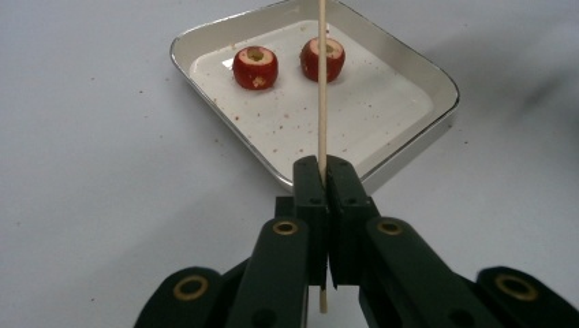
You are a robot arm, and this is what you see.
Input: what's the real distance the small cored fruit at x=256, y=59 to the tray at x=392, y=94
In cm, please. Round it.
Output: About 10 cm.
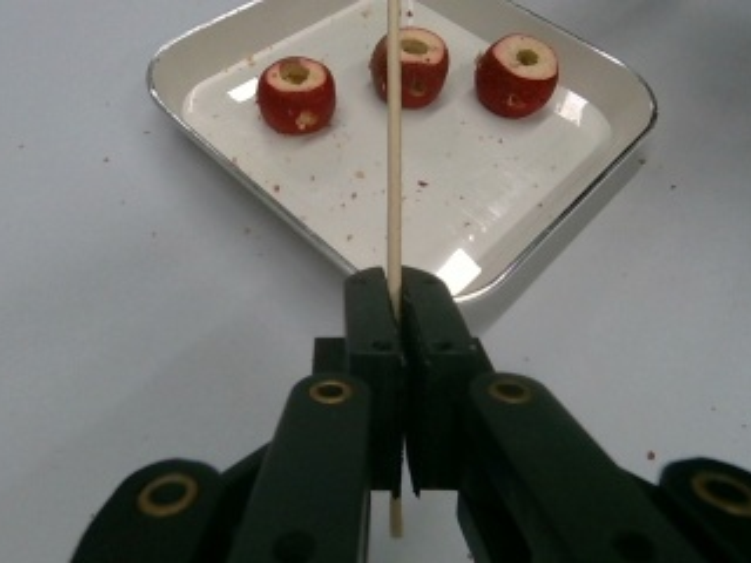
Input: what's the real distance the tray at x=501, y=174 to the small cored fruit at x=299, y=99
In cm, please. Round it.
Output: About 8 cm.
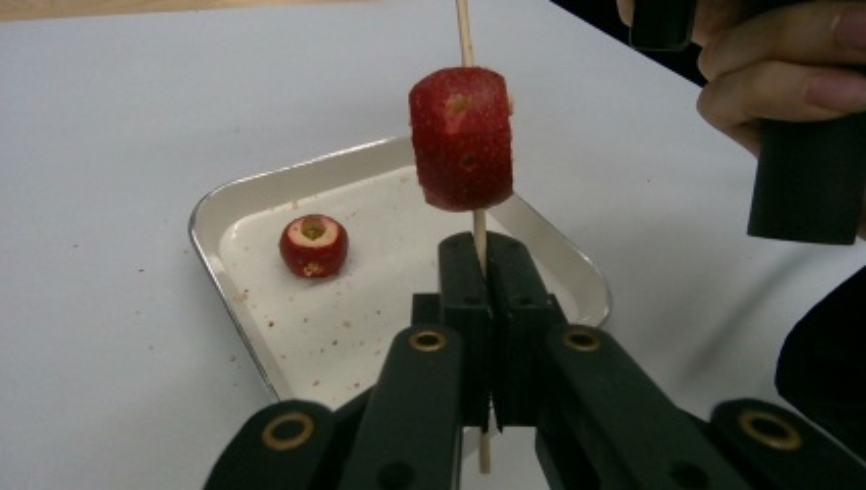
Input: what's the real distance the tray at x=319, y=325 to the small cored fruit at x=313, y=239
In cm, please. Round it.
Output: About 4 cm.
